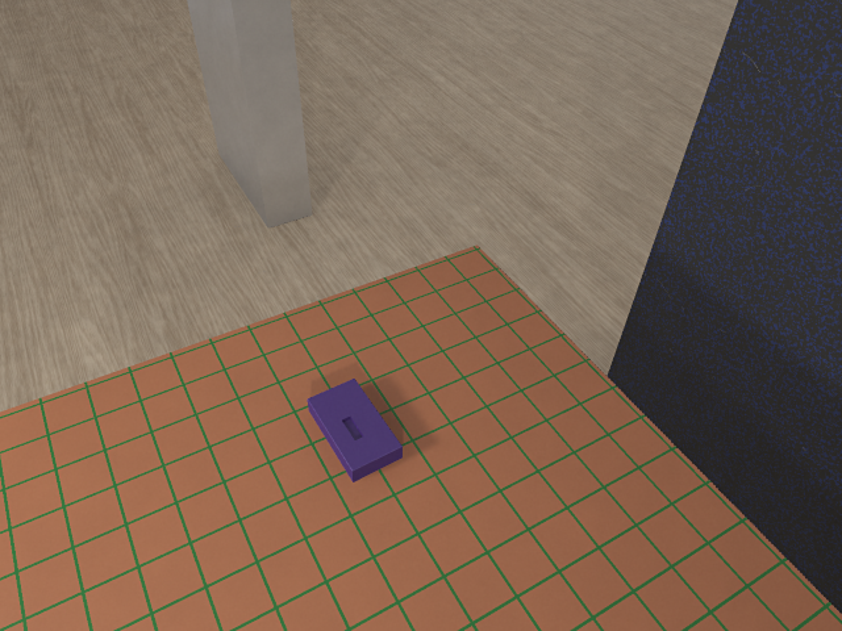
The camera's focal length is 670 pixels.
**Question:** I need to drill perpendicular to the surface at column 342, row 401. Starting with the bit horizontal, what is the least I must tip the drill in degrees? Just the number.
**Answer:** 90

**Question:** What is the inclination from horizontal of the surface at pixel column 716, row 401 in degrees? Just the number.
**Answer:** 90

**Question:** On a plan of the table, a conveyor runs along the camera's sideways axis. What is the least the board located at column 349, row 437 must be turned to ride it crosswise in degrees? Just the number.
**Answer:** 33

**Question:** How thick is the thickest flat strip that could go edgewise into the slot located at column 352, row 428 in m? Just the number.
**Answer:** 0.007

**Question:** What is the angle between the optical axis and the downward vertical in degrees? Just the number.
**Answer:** 45

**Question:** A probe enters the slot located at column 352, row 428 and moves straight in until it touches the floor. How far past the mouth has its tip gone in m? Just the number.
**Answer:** 0.004

